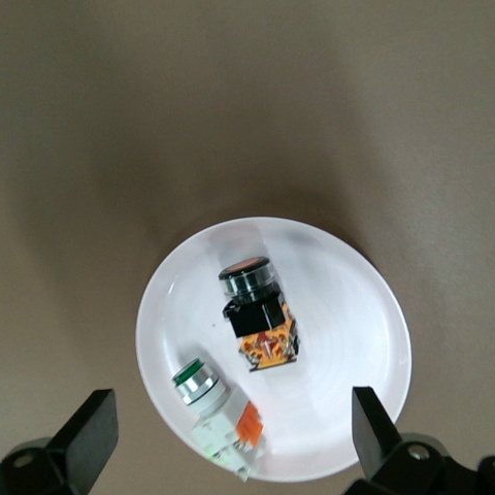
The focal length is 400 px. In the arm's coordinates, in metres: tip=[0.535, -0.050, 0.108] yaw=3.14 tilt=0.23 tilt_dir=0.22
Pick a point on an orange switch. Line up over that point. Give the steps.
Orange switch: pixel (258, 315)
Spot straight below the gripper: (272, 322)
Gap right in the image: about -0.009 m
Gap up in the image: about 0.005 m
Image right, in the arm's axes = (cos(yaw), sin(yaw)) = (cos(3.14), sin(3.14)) = (-1.000, 0.002)
Image up, in the arm's axes = (-sin(yaw), cos(yaw)) = (-0.002, -1.000)
Move = gap right * image right + gap up * image up = -0.009 * (-1.000, 0.002) + 0.005 * (-0.002, -1.000) = (0.009, -0.005) m
New position = tip + move = (0.535, -0.050) + (0.009, -0.005) = (0.544, -0.055) m
Length of the move = sqrt(0.009^2 + (-0.005)^2) = 0.010 m
Already lined up (within 0.02 m)? 0.010 < 0.02, so yes
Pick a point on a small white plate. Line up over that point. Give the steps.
Small white plate: pixel (350, 340)
Spot straight below the gripper: (272, 322)
Gap right in the image: about 0.047 m
Gap up in the image: about -0.019 m
Image right, in the arm's axes = (cos(yaw), sin(yaw)) = (cos(3.14), sin(3.14)) = (-1.000, 0.002)
Image up, in the arm's axes = (-sin(yaw), cos(yaw)) = (-0.002, -1.000)
Move = gap right * image right + gap up * image up = 0.047 * (-1.000, 0.002) + (-0.019) * (-0.002, -1.000) = (-0.047, 0.019) m
New position = tip + move = (0.535, -0.050) + (-0.047, 0.019) = (0.488, -0.031) m
Length of the move = sqrt((-0.047)^2 + 0.019^2) = 0.051 m
Already lined up (within 0.02 m)? 0.051 >= 0.02, so no
